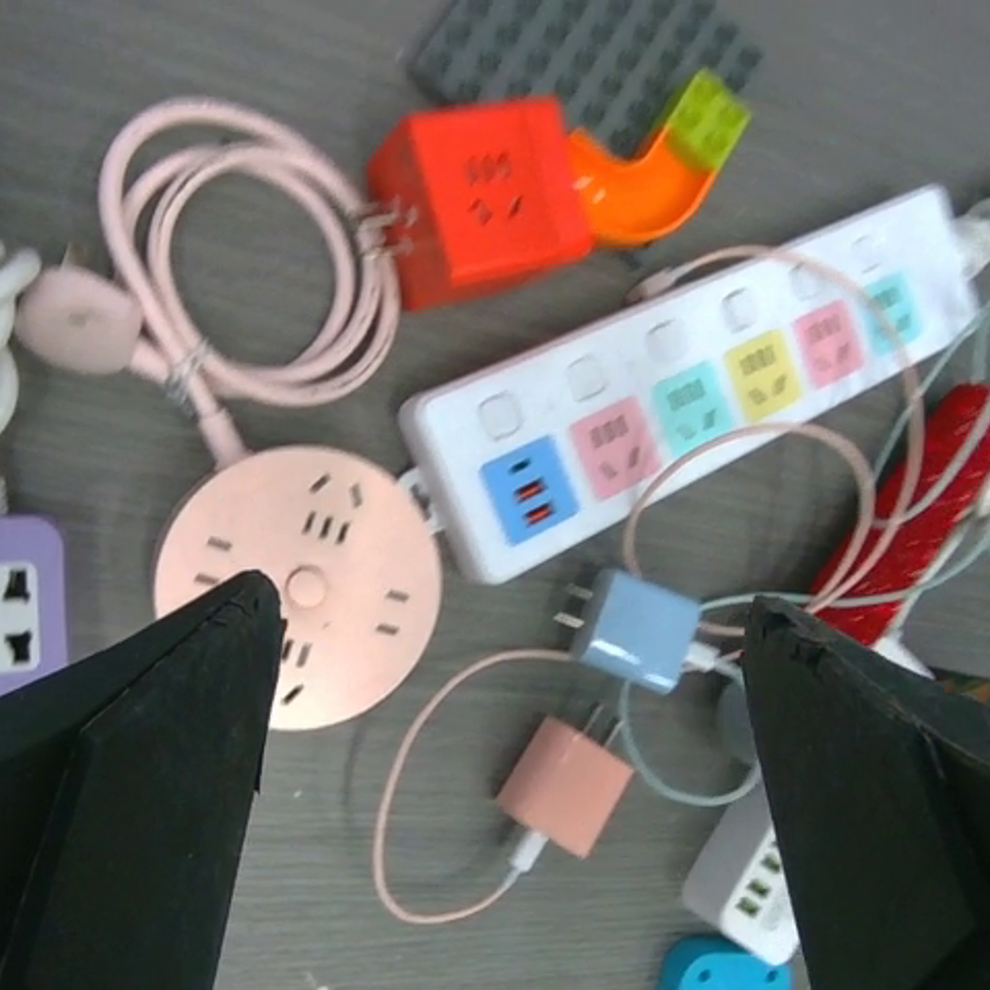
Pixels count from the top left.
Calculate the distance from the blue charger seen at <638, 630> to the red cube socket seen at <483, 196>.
18.2 centimetres
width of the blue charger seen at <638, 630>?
4.8 centimetres
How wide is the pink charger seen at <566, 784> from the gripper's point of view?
4.5 centimetres
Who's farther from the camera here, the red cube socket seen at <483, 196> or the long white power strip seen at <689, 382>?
the long white power strip
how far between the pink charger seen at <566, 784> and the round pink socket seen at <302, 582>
13.7 centimetres
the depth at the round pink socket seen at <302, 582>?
31.4 centimetres
